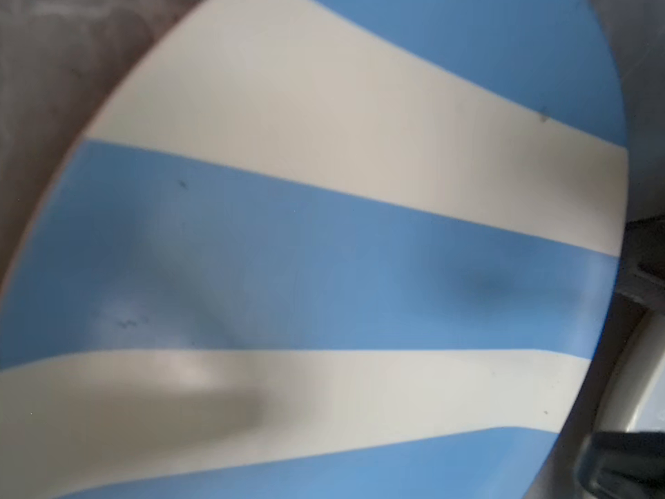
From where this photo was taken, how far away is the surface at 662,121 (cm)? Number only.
20.8

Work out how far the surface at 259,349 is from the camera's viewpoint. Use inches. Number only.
3.7

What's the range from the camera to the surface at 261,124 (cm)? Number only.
8.4

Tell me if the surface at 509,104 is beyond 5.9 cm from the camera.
Yes.

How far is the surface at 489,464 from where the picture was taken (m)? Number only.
0.172

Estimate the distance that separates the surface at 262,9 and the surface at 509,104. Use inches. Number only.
2.7

